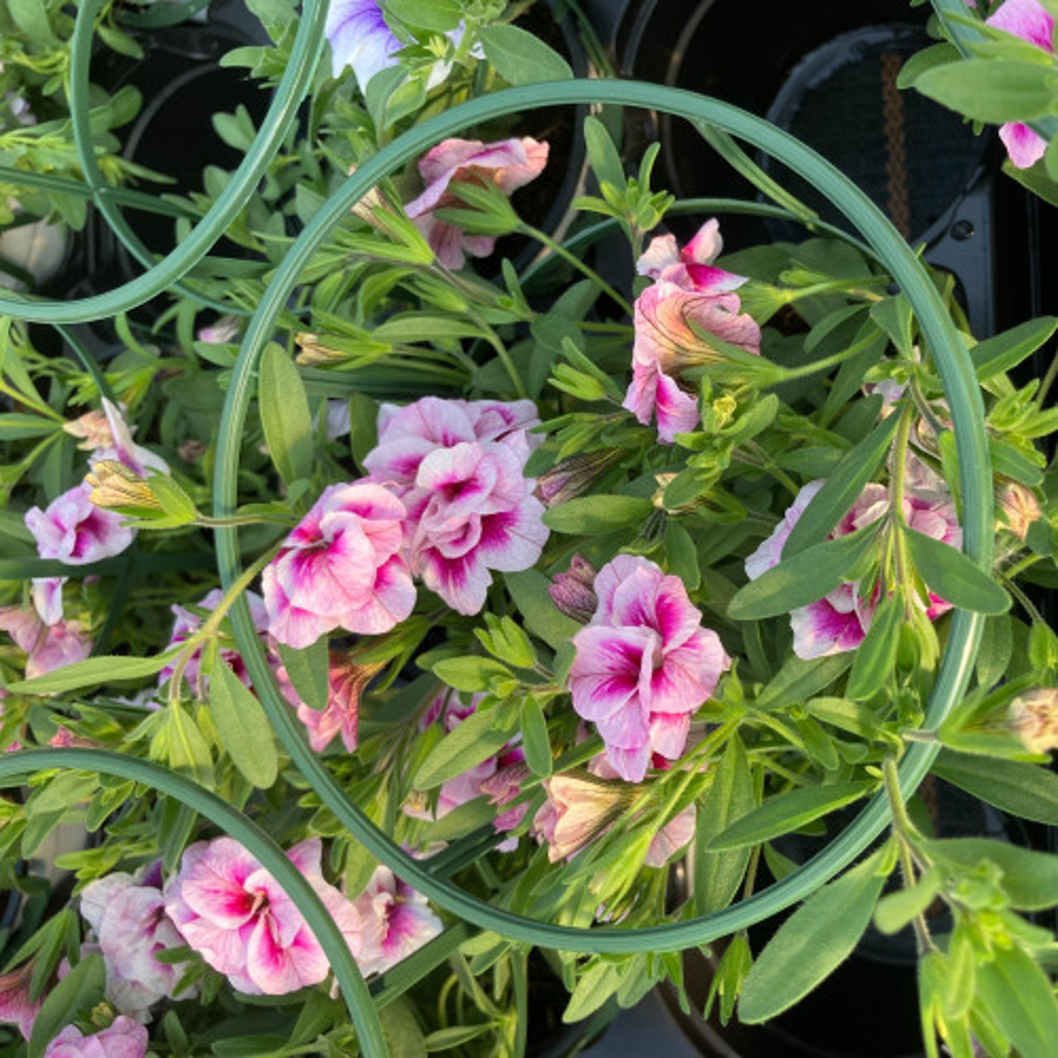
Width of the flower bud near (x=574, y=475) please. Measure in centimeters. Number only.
0.8
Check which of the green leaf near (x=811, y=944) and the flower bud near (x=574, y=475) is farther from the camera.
flower bud
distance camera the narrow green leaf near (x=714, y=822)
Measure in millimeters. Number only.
346
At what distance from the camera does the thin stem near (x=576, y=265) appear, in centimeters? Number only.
41.0
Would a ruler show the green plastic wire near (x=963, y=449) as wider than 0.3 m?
no
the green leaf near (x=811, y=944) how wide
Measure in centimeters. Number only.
1.1
